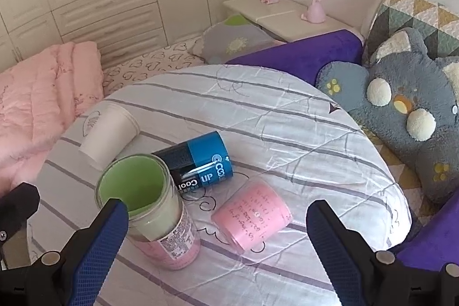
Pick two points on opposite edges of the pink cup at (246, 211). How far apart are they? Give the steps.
True size ≈ 6.0 cm
Edge pixels: (232, 194), (268, 238)
Size in pixels = √((268 - 232)² + (238 - 194)²) = 57 px
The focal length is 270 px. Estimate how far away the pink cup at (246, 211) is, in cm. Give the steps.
Depth = focal length · true size / size in pixels = 270 · 6.0 / 57 = 28.4 cm
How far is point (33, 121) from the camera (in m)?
0.867
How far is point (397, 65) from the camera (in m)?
0.699
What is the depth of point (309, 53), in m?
0.881
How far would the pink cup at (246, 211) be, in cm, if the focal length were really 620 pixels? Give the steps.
Depth = focal length · true size / size in pixels = 620 · 6.0 / 57 = 65.3 cm
